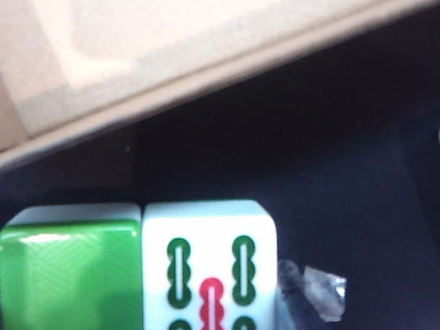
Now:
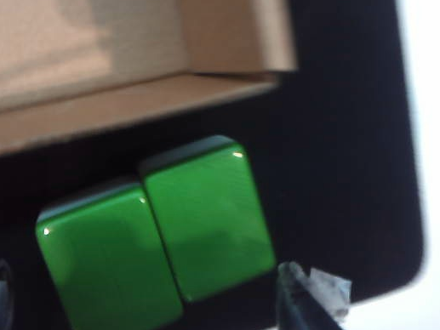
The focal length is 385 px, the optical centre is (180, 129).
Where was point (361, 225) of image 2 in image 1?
out of view
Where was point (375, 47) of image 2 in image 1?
out of view
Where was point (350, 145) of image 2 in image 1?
out of view
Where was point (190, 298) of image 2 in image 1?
out of view
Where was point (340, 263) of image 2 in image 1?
out of view
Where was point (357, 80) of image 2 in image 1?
out of view
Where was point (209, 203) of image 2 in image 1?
out of view
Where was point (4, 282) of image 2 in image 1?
on the gripper
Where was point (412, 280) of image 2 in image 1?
out of view
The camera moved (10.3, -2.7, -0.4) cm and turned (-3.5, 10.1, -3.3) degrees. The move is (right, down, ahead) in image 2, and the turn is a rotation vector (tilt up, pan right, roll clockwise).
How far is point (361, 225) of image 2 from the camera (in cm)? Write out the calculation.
In image 1: out of view, so can't triangulate
Depth by eye ≈ 15.9 cm
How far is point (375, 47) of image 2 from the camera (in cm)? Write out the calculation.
In image 1: out of view, so can't triangulate
Depth by eye ≈ 15.0 cm
